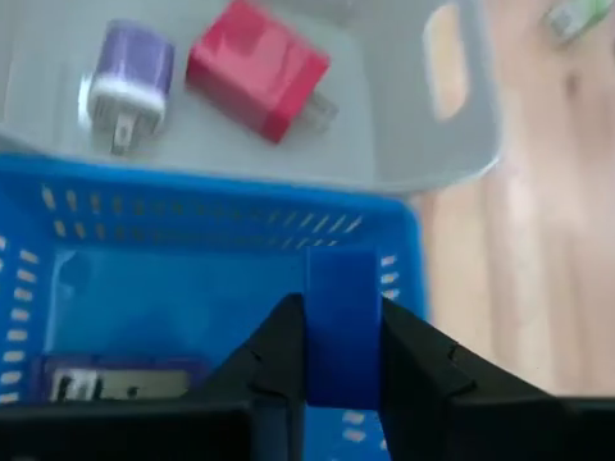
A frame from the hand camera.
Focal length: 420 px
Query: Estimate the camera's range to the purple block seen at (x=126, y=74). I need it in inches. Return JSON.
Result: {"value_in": 6.5}
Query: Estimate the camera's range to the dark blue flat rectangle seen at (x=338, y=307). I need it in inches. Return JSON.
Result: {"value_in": 3.7}
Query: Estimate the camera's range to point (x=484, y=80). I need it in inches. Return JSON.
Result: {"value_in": 6.6}
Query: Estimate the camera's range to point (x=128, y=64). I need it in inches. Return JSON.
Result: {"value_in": 6.5}
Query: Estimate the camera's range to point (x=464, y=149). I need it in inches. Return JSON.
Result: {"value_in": 6.7}
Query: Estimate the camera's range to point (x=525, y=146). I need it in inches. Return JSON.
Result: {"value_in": 11.2}
